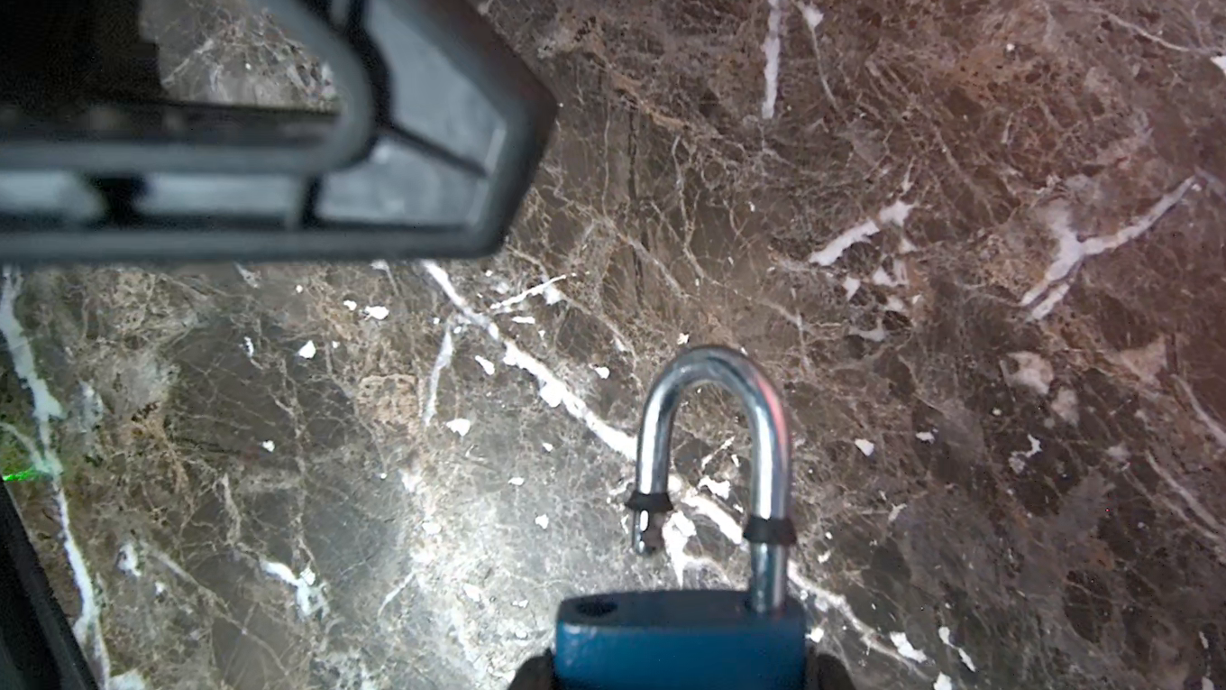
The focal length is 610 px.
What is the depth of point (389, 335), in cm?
23.3
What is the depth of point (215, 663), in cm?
22.3
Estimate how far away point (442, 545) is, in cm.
21.9
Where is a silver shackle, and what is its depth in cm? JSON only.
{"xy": [772, 491], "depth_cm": 9.3}
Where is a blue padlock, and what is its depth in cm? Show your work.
Pixel: (675, 667)
Endpoints: (561, 606), (799, 606)
Size in pixels = 799 - 561 = 238 px
True size ≈ 3.5 cm
Depth = focal length × true size / size in pixels = 610 × 3.5 / 238 = 9.0 cm
